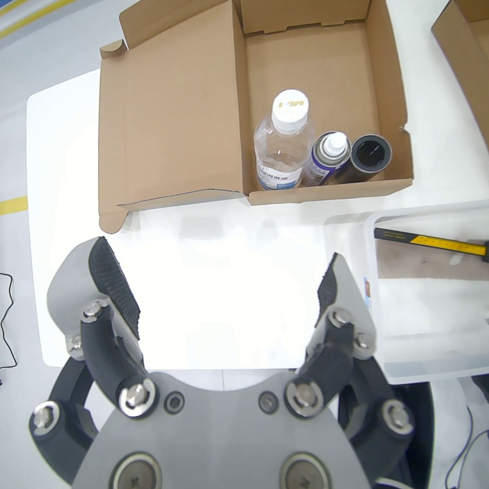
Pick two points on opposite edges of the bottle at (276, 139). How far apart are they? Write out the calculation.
Real span ≈ 6.3 cm
Opposite edges: (254, 139), (314, 139)
Apparent span = 314 − 254 = 60 px
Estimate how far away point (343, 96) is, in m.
0.341
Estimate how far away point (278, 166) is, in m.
0.243
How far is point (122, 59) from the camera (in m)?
0.394
